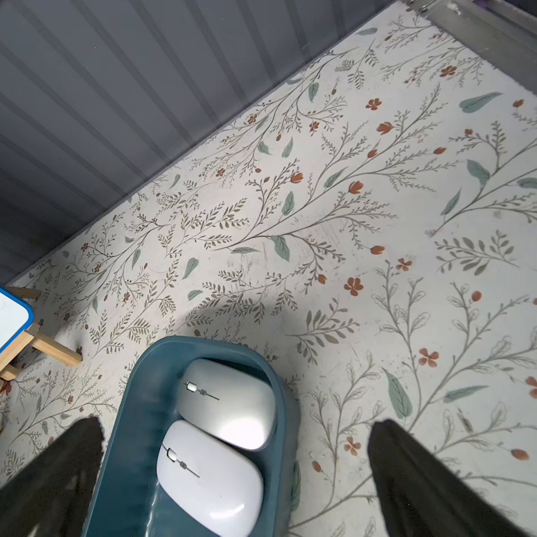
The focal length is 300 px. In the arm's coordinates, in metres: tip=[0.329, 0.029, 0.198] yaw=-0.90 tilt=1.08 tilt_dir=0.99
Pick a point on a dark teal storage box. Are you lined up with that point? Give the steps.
Dark teal storage box: at (133, 509)
Going straight down, the gripper lands at: (356, 446)
Error right in the picture ≈ -0.211 m
Error up in the picture ≈ -0.049 m
Picture right, in the arm's axes = (cos(yaw), sin(yaw)) = (cos(-0.90), sin(-0.90)) = (0.622, -0.783)
Picture up, in the arm's axes = (-sin(yaw), cos(yaw)) = (0.783, 0.622)
Move = error right × picture right + error up × picture up = -0.211 × (0.622, -0.783) + (-0.049) × (0.783, 0.622) = (-0.170, 0.135) m
Goal = tip + move = (0.329, 0.029) + (-0.170, 0.135) = (0.159, 0.164) m
Distance to move = √((-0.170)² + 0.135²) = 0.217 m
Lined up (within 0.02 m)? 0.217 ≥ 0.02, so no
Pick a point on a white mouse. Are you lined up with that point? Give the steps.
White mouse: at (210, 479)
Going straight down, the gripper lands at: (356, 446)
Error right in the picture ≈ -0.118 m
Error up in the picture ≈ -0.023 m
Picture right, in the arm's axes = (cos(yaw), sin(yaw)) = (cos(-0.90), sin(-0.90)) = (0.622, -0.783)
Picture up, in the arm's axes = (-sin(yaw), cos(yaw)) = (0.783, 0.622)
Move = error right × picture right + error up × picture up = -0.118 × (0.622, -0.783) + (-0.023) × (0.783, 0.622) = (-0.091, 0.078) m
Goal = tip + move = (0.329, 0.029) + (-0.091, 0.078) = (0.238, 0.107) m
Distance to move = √((-0.091)² + 0.078²) = 0.120 m
Lined up (within 0.02 m)? 0.120 ≥ 0.02, so no
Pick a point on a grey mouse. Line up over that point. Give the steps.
Grey mouse: at (225, 401)
Going straight down, the gripper lands at: (356, 446)
Error right in the picture ≈ -0.105 m
Error up in the picture ≈ 0.033 m
Picture right, in the arm's axes = (cos(yaw), sin(yaw)) = (cos(-0.90), sin(-0.90)) = (0.622, -0.783)
Picture up, in the arm's axes = (-sin(yaw), cos(yaw)) = (0.783, 0.622)
Move = error right × picture right + error up × picture up = -0.105 × (0.622, -0.783) + 0.033 × (0.783, 0.622) = (-0.039, 0.103) m
Goal = tip + move = (0.329, 0.029) + (-0.039, 0.103) = (0.290, 0.132) m
Distance to move = √((-0.039)² + 0.103²) = 0.110 m
Lined up to begin with (within 0.02 m)? 0.110 ≥ 0.02, so no
